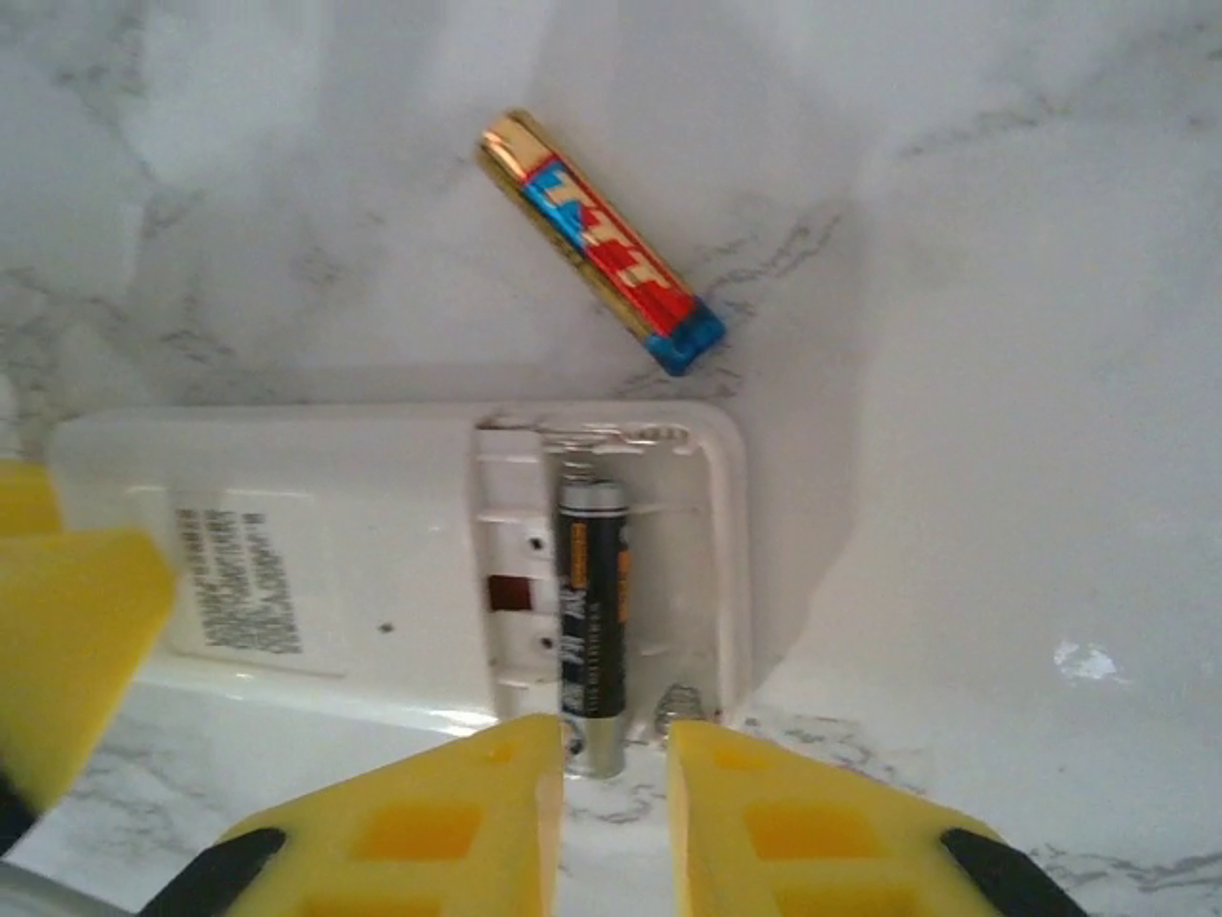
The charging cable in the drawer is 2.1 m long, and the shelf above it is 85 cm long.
Please determine how far apart the coppery battery at (596, 237) and the dark battery at (594, 612) are. Use millimetres. 51
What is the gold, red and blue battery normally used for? powering small electronic devices
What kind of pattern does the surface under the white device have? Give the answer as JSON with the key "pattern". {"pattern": "grey marble veining"}
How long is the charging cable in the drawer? 2.1 m
What is the maximum extent of the coppery battery at (596, 237) in millimetres? 42
What is the depth value of the coppery battery at (596, 237) in millimetres? 99
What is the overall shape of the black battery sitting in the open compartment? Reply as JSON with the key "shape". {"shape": "cylinder"}
